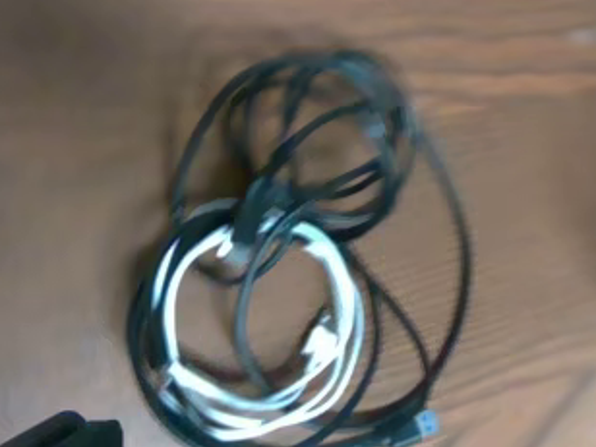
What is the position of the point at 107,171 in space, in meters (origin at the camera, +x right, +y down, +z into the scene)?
(-0.086, -0.024, 0.304)

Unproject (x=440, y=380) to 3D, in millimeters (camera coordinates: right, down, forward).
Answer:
(80, 88, 348)

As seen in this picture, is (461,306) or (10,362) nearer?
(10,362)

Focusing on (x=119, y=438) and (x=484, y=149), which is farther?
(x=484, y=149)

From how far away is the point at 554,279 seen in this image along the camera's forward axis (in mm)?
390

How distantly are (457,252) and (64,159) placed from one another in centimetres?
21.5

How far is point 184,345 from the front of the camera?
0.992ft

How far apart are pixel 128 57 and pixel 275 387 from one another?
6.93 inches

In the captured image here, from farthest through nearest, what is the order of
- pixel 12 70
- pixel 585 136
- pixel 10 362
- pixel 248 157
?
pixel 585 136, pixel 248 157, pixel 12 70, pixel 10 362

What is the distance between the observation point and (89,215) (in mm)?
298

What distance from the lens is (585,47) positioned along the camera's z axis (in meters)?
0.437

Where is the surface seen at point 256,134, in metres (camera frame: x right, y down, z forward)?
(-0.020, -0.046, 0.333)

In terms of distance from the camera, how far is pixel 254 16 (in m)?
0.346

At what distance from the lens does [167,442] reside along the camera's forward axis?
292 mm

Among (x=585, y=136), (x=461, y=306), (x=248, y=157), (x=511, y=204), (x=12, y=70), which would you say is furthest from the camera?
(x=585, y=136)

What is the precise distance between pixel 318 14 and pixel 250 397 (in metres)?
0.213

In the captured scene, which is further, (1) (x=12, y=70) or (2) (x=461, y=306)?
(2) (x=461, y=306)

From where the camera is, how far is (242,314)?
31.0cm

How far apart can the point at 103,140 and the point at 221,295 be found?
91 millimetres

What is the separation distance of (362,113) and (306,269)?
9.8 centimetres

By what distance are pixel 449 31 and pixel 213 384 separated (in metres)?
0.257

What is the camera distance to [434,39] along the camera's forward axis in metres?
0.388

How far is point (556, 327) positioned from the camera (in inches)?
15.14
